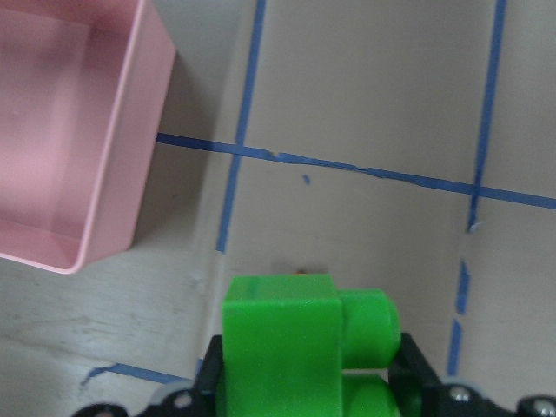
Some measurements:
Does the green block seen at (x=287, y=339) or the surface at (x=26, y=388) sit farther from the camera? surface at (x=26, y=388)
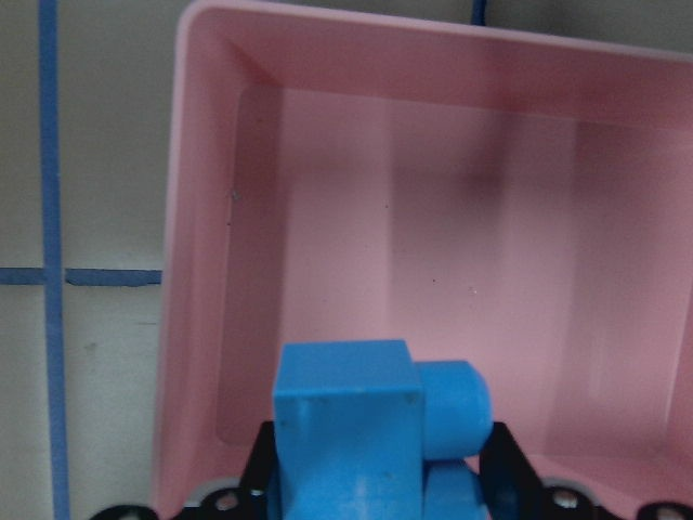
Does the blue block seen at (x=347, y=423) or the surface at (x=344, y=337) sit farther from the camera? surface at (x=344, y=337)
